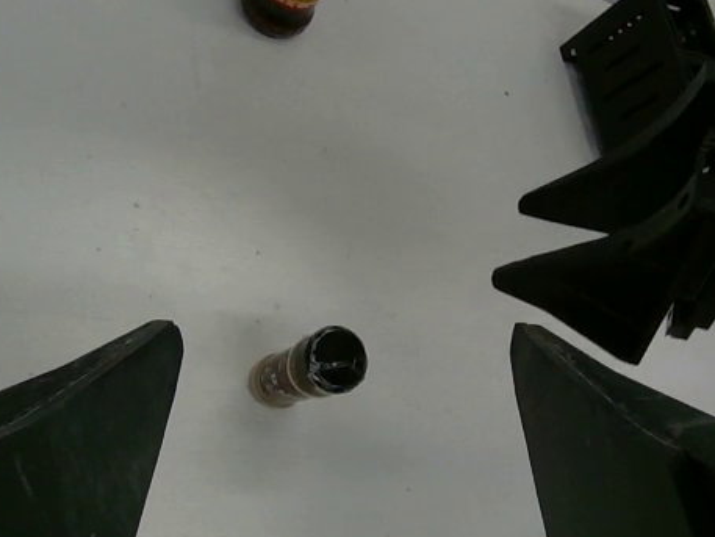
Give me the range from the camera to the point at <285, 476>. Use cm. 43.9 cm.
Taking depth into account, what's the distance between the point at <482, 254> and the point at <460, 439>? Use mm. 176 mm.
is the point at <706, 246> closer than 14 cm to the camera No.
